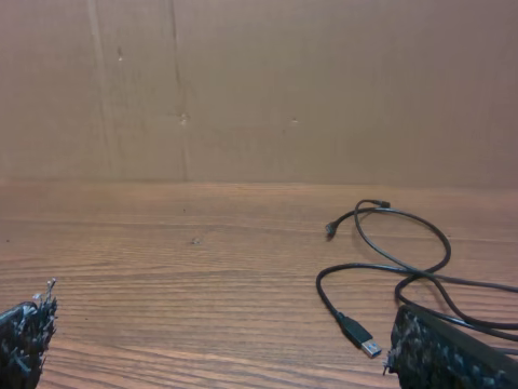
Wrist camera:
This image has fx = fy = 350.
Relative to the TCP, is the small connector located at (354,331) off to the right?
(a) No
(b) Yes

(b) Yes

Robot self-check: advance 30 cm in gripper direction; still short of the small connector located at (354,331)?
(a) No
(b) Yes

(a) No

